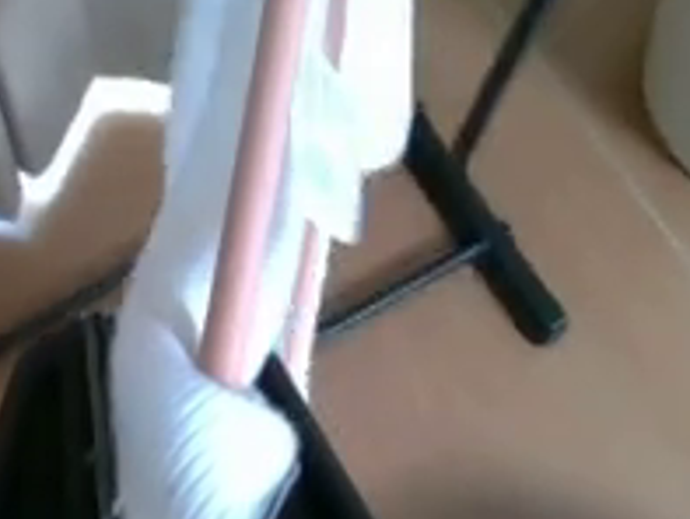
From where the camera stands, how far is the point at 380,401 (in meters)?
1.238

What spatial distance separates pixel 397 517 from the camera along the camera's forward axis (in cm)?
119.5

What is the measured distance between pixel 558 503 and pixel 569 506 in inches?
0.42

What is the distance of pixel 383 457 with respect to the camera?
3.991 feet

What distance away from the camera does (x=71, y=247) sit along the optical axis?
4.115 ft

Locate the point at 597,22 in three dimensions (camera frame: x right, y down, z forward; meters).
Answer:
(0.266, -0.259, 1.427)

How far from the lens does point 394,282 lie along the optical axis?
4.214 feet

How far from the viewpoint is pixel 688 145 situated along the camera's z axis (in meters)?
1.331

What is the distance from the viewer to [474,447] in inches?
48.46

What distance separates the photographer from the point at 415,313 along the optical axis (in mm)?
1275

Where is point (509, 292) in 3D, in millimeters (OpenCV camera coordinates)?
(163, 38, 1277)

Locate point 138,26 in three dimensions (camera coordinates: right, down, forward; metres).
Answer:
(-0.209, -0.233, 1.157)

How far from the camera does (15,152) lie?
3.852ft
